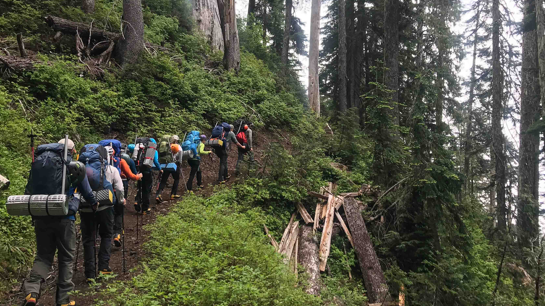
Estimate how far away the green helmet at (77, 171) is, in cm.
493.8
